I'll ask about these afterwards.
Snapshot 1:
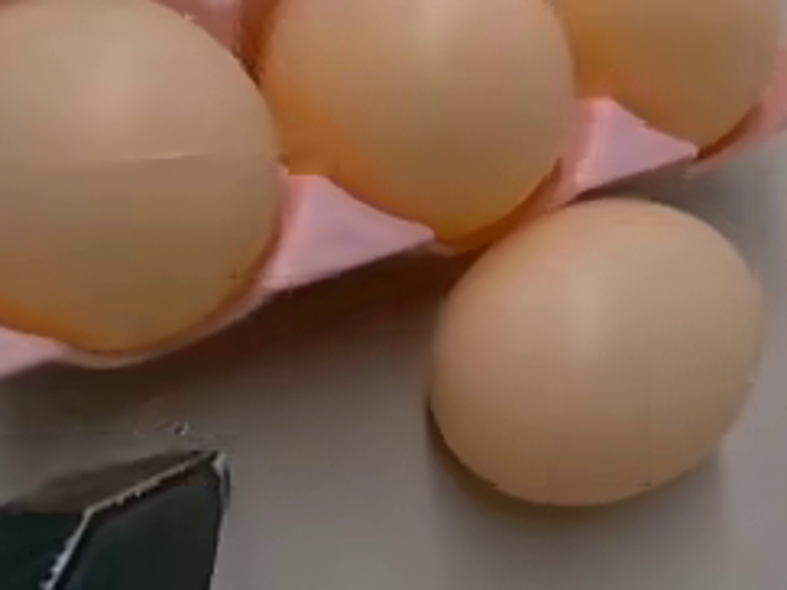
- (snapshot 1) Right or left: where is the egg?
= right
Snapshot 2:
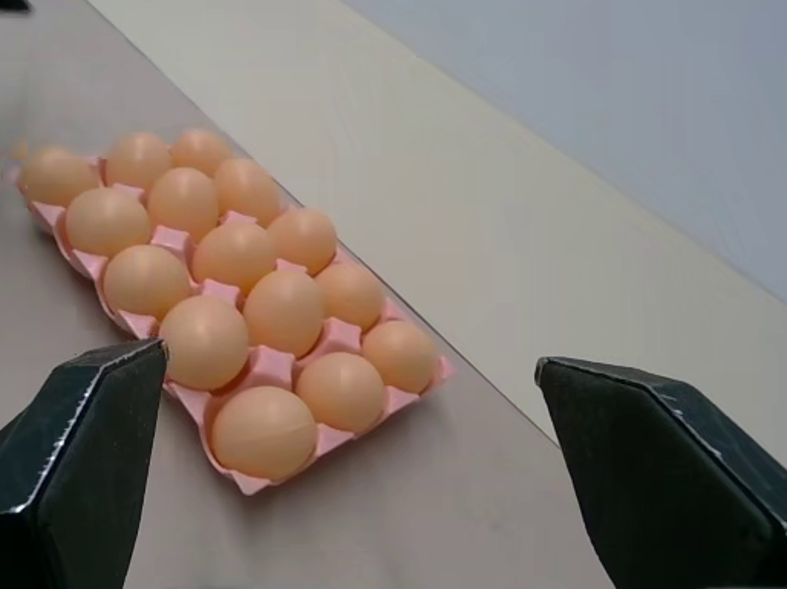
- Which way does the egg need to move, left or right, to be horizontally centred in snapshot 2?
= right
